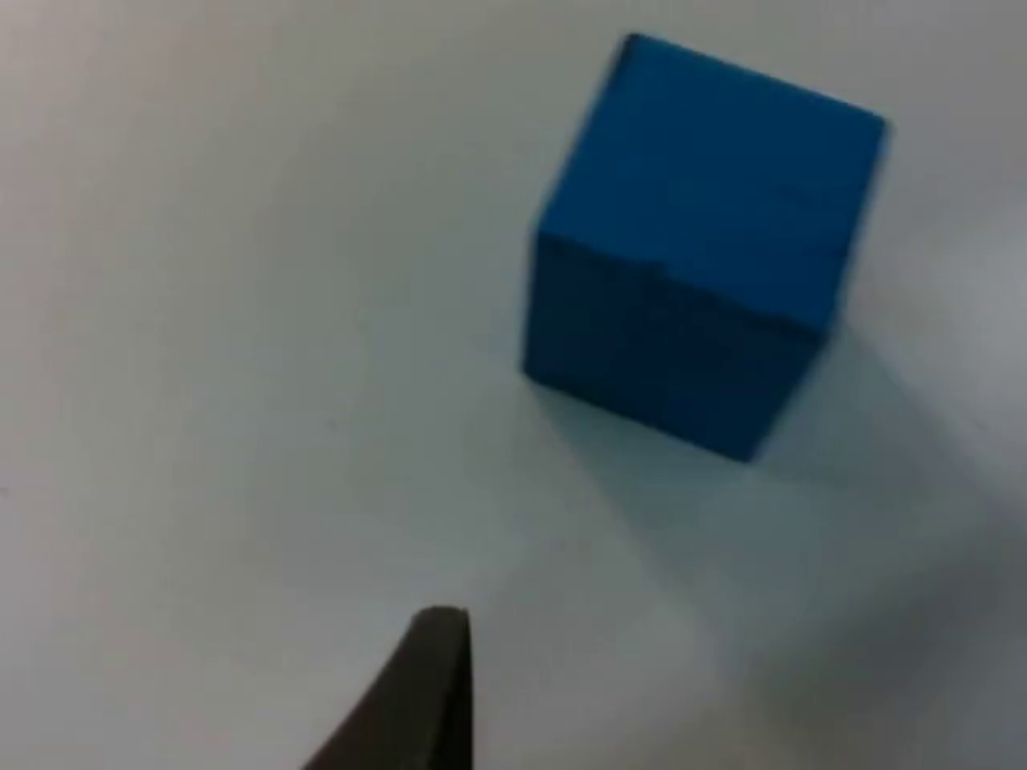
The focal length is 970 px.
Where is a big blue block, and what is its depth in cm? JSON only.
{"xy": [700, 223], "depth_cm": 15.4}
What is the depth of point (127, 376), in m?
0.189
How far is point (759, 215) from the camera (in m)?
0.156
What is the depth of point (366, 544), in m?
0.177
